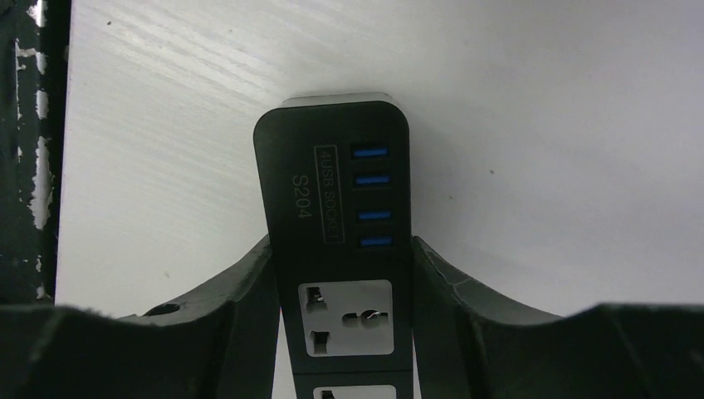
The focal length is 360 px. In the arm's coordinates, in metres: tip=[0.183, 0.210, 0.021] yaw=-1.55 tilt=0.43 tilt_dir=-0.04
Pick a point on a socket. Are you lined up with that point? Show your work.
Socket: pixel (340, 209)
Where the gripper would land: (346, 241)
Gap right in the picture ≈ -0.001 m
Gap up in the picture ≈ 0.026 m
Picture right, in the arm's axes = (cos(yaw), sin(yaw)) = (cos(-1.55), sin(-1.55)) = (0.021, -1.000)
Picture up, in the arm's axes = (-sin(yaw), cos(yaw)) = (1.000, 0.021)
Move = gap right × picture right + gap up × picture up = -0.001 × (0.021, -1.000) + 0.026 × (1.000, 0.021) = (0.026, 0.002) m
Target = tip + move = (0.183, 0.210) + (0.026, 0.002) = (0.209, 0.212) m
Length of the move = √(0.026² + 0.002²) = 0.026 m
Lined up (within 0.02 m)? 0.026 ≥ 0.02, so no
